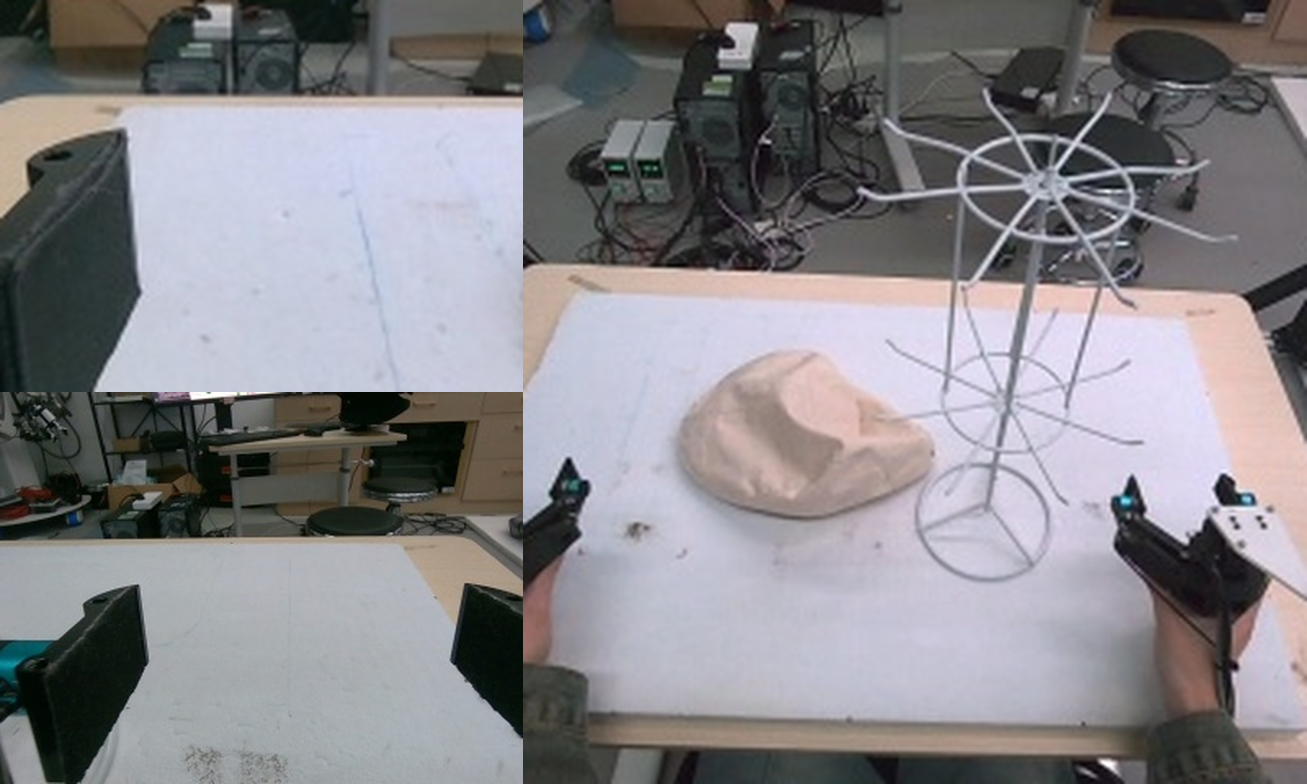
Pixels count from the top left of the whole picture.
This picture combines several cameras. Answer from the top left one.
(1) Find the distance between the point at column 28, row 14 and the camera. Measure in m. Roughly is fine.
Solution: About 2.8 m.
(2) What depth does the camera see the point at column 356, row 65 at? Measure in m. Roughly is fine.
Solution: About 2.5 m.
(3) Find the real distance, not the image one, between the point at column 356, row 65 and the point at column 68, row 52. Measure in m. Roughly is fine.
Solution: About 1.0 m.
